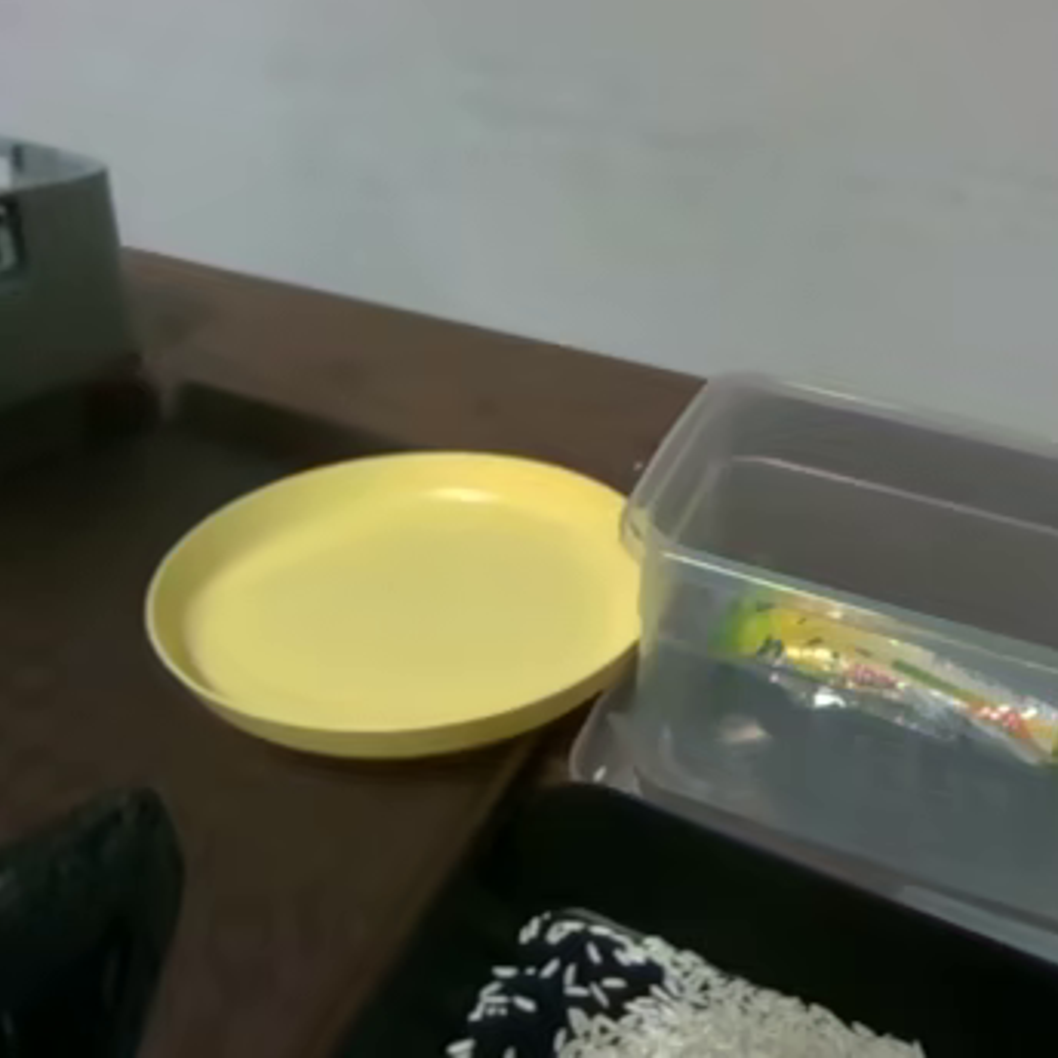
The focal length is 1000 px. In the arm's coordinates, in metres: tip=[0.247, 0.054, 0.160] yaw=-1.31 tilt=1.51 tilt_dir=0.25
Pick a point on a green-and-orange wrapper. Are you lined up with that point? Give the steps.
Green-and-orange wrapper: at (908, 665)
Going straight down, the gripper lands: below the picture
Error right in the picture ≈ 0.101 m
Error up in the picture ≈ 0.209 m
Picture right, in the arm's axes = (cos(yaw), sin(yaw)) = (cos(-1.31), sin(-1.31)) = (0.258, -0.966)
Picture up, in the arm's axes = (-sin(yaw), cos(yaw)) = (0.966, 0.258)
Move = error right * picture right + error up * picture up = 0.101 * (0.258, -0.966) + 0.209 * (0.966, 0.258) = (0.228, -0.044) m
New position = tip + move = (0.247, 0.054) + (0.228, -0.044) = (0.475, 0.010) m
Distance to move = sqrt(0.228^2 + (-0.044)^2) = 0.232 m
Lined up (within 0.02 m)? 0.232 >= 0.02, so no
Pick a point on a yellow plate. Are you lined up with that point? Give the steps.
Yellow plate: at (407, 604)
Going straight down, the gripper lands: below the picture
Error right in the picture ≈ -0.080 m
Error up in the picture ≈ 0.254 m
Picture right, in the arm's axes = (cos(yaw), sin(yaw)) = (cos(-1.31), sin(-1.31)) = (0.258, -0.966)
Picture up, in the arm's axes = (-sin(yaw), cos(yaw)) = (0.966, 0.258)
Move = error right * picture right + error up * picture up = -0.080 * (0.258, -0.966) + 0.254 * (0.966, 0.258) = (0.225, 0.143) m
New position = tip + move = (0.247, 0.054) + (0.225, 0.143) = (0.472, 0.197) m
Distance to move = sqrt(0.225^2 + 0.143^2) = 0.267 m
Lined up (within 0.02 m)? 0.267 >= 0.02, so no
